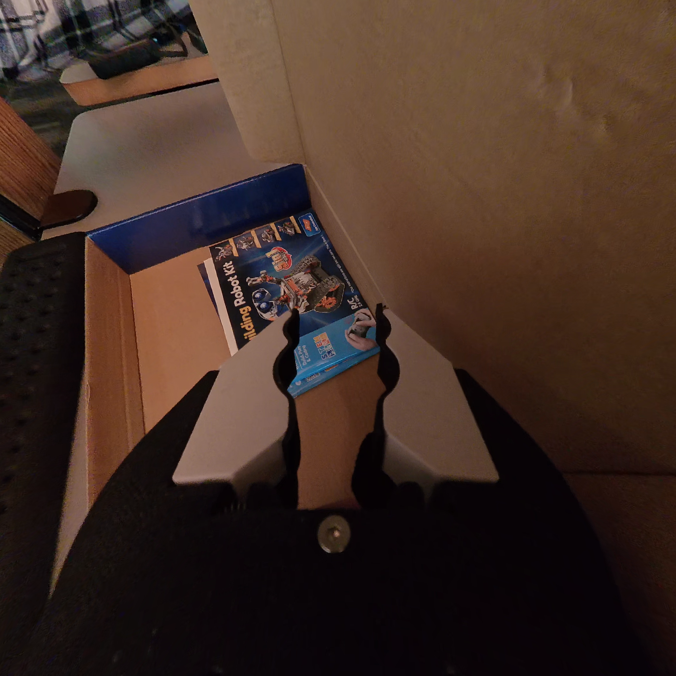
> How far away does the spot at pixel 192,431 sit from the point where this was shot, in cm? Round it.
7
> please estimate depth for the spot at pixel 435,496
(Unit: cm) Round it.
6
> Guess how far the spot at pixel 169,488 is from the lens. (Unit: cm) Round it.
6
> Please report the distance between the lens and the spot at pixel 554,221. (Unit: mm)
64
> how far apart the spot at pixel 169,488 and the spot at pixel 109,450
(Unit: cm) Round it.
19
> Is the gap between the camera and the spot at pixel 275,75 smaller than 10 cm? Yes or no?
no
